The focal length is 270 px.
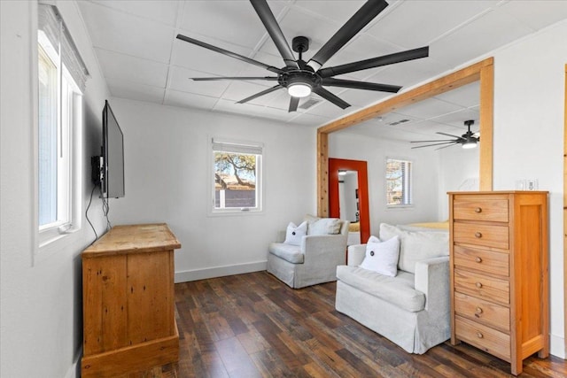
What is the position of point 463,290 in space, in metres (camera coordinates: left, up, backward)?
(-1.51, -0.85, -2.24)

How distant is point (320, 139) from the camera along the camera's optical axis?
508cm

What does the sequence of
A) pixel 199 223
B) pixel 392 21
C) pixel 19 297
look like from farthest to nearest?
pixel 199 223 → pixel 392 21 → pixel 19 297

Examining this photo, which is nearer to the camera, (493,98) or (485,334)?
(485,334)

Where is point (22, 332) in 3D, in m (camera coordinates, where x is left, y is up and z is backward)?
(1.05, -0.58, -1.07)

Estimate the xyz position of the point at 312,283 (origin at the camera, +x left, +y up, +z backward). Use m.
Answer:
(-0.41, -1.36, -3.85)

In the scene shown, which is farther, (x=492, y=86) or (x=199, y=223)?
(x=199, y=223)

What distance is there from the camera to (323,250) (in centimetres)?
396

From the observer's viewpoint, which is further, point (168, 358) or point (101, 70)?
point (101, 70)

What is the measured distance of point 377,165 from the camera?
602 centimetres

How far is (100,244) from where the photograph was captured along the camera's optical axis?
7.06ft

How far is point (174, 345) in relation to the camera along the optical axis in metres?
2.13

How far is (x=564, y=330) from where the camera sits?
209cm

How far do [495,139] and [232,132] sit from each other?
345 cm

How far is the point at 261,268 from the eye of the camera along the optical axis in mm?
4574

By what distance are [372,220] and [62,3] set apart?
18.5 feet

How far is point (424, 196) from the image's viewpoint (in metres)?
6.68

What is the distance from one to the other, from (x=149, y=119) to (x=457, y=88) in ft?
13.5

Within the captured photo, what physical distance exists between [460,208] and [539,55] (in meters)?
1.42

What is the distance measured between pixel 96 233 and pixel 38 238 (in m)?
1.60

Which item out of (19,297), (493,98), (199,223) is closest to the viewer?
(19,297)

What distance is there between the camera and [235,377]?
1.94 meters

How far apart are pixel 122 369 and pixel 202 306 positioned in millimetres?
1202
